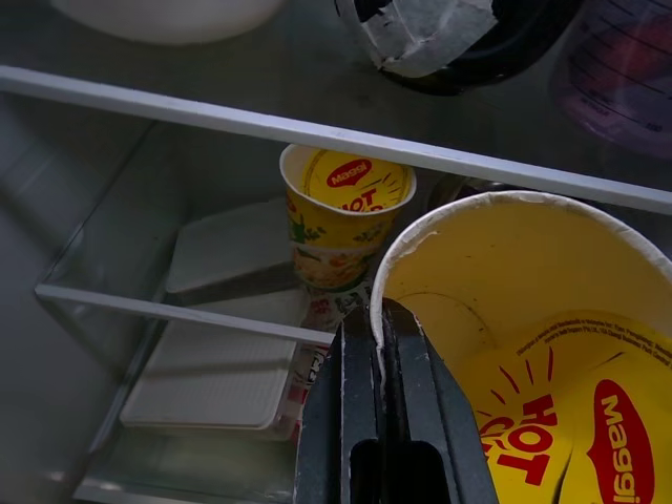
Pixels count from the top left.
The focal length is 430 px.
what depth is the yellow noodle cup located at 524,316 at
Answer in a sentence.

Measured from the camera, the yellow noodle cup located at 524,316 is 14.3 centimetres away.

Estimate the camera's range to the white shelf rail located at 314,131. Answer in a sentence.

The camera's distance to the white shelf rail located at 314,131 comes out to 18.6 centimetres.

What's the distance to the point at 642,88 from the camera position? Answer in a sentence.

Seen from the camera, the point at 642,88 lies at a depth of 19.7 centimetres.

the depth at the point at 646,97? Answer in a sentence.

The camera sees the point at 646,97 at a depth of 19.8 centimetres.

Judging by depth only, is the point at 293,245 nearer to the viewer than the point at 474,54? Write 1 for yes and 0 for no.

0

